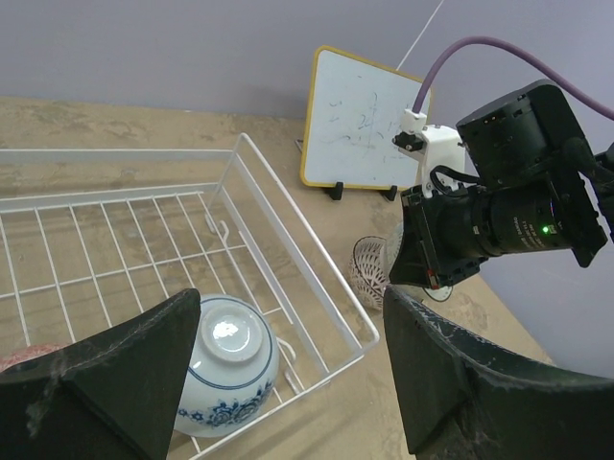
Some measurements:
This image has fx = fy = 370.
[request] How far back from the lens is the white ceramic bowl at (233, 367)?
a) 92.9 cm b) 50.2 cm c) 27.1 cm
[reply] c) 27.1 cm
